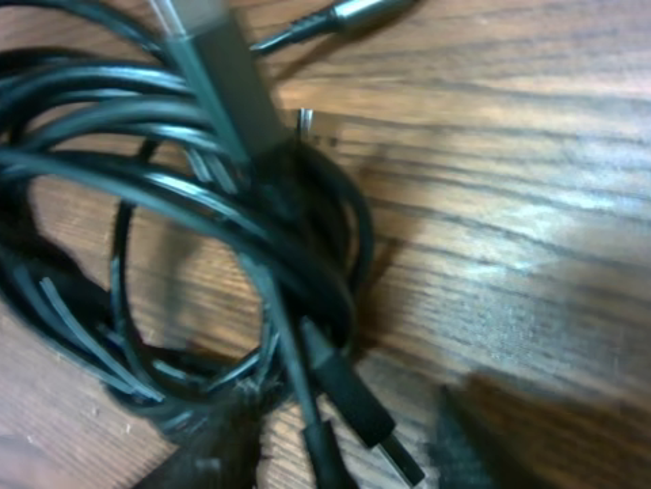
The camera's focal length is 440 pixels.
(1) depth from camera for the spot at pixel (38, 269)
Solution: Roughly 11.9 cm
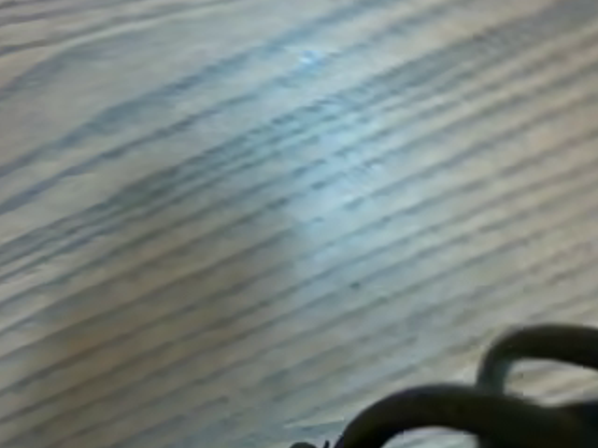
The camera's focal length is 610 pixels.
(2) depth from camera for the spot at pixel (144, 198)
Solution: Roughly 17.4 cm
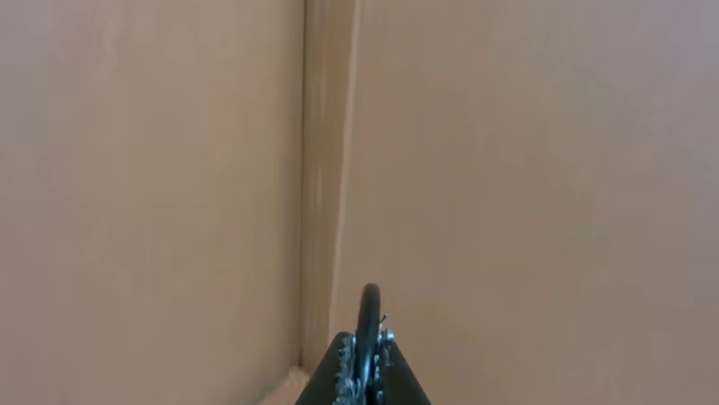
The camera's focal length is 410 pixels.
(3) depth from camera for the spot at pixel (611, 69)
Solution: Roughly 28.6 cm
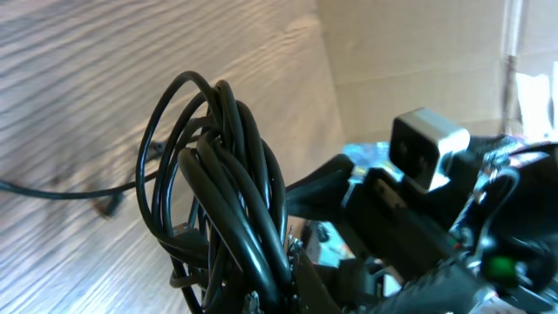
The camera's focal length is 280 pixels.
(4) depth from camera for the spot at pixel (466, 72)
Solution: Roughly 70.9 cm
